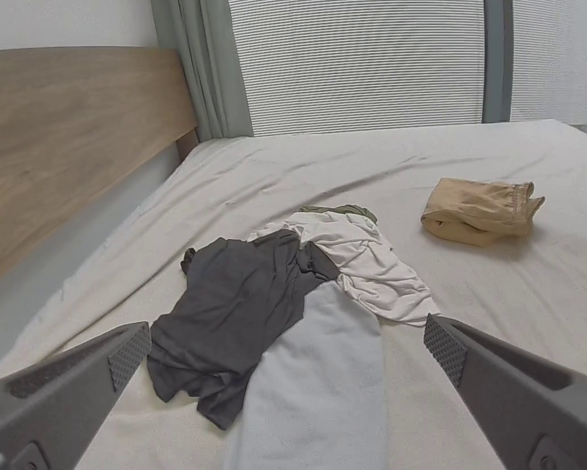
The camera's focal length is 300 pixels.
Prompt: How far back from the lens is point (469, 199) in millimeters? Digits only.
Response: 579

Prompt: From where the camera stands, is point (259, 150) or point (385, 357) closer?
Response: point (385, 357)

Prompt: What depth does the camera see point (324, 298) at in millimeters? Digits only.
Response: 451

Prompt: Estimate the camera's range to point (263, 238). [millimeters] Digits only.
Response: 574

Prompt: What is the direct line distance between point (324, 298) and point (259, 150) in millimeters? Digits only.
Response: 840

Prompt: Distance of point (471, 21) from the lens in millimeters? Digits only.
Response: 1144

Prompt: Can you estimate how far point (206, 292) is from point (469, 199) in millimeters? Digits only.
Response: 552

